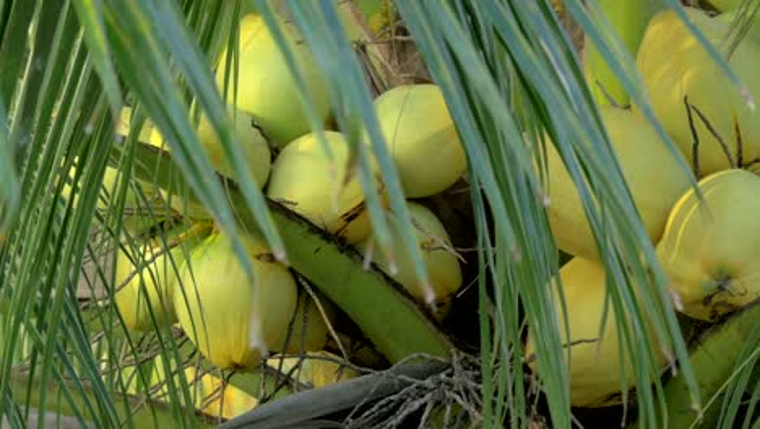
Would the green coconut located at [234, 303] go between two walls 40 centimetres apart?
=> yes
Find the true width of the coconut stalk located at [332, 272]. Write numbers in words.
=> seven centimetres
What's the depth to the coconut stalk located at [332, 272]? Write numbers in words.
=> three hundred seventeen centimetres
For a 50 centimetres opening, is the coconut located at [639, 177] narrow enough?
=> yes
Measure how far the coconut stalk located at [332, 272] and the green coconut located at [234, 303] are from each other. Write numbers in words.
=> sixteen centimetres
